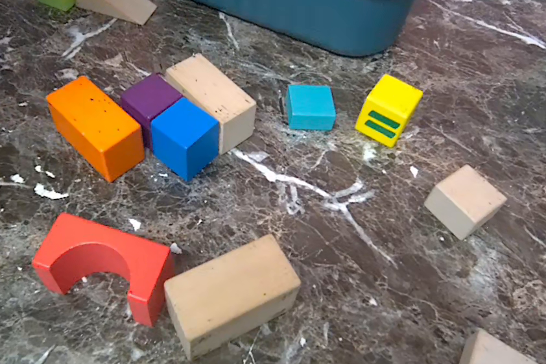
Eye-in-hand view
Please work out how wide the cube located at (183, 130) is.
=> 42 millimeters
